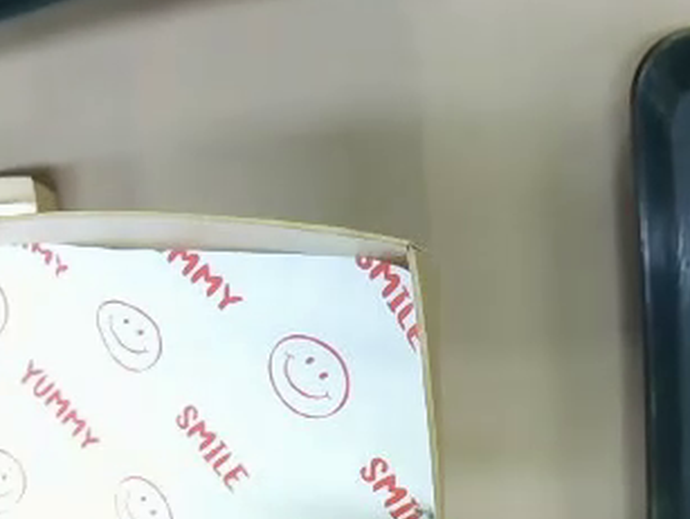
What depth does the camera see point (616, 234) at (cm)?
Around 33.5 centimeters.
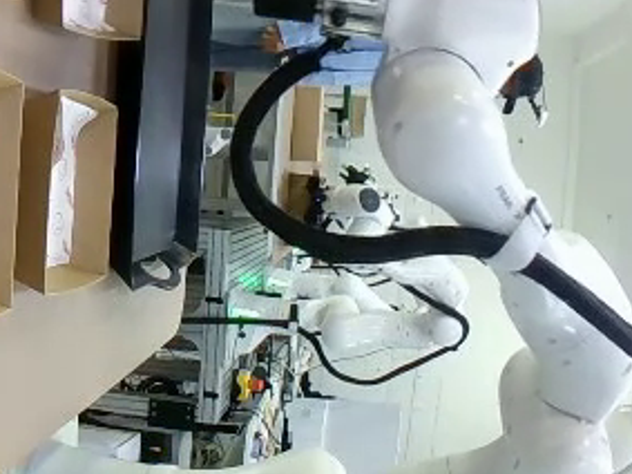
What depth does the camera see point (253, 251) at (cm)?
Around 277.6 centimeters.
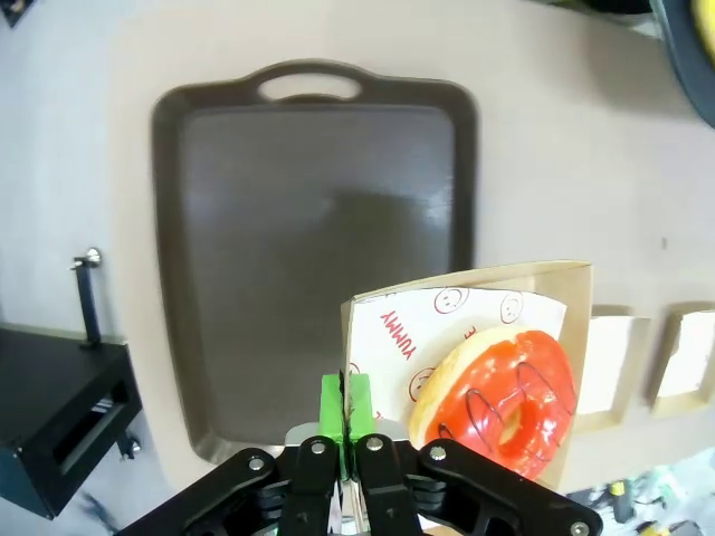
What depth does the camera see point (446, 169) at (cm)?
Around 34.7 centimeters.
